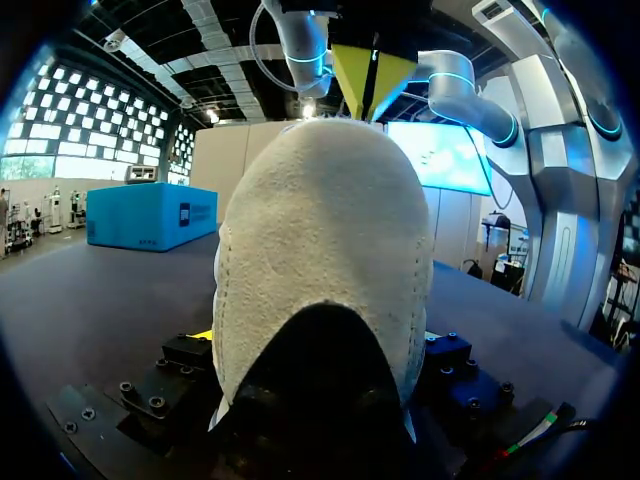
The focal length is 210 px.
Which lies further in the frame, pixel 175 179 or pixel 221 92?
pixel 175 179

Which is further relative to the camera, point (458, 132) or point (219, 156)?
point (219, 156)

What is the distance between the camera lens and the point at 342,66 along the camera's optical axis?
0.242 feet

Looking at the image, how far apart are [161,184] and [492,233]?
3.243 metres

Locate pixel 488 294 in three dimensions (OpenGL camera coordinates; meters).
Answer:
(0.281, -0.082, -0.259)

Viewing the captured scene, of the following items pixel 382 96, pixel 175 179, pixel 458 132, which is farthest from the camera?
pixel 175 179

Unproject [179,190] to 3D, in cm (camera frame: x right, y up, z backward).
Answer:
(-31.2, 12.2, -39.0)

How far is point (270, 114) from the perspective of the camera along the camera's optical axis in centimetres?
517.3

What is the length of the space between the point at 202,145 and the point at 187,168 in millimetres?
3807

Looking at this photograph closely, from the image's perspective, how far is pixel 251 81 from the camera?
12.554 ft

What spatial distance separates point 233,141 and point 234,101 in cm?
406.3

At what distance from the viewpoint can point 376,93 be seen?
0.260 ft

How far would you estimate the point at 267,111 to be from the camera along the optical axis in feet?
16.561

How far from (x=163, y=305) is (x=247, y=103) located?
6182 mm

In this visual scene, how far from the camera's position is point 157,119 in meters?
4.059

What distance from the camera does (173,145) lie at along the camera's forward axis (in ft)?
15.807

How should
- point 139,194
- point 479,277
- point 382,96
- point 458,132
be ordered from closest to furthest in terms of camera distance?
point 382,96 → point 139,194 → point 458,132 → point 479,277

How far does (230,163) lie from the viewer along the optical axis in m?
2.300

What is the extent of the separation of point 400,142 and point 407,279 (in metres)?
2.150

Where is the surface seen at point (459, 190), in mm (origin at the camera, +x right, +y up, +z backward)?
(1252, 483, -1531)

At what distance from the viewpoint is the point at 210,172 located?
2.314 meters

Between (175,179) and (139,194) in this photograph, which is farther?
(175,179)

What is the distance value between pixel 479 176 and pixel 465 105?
5.075 feet
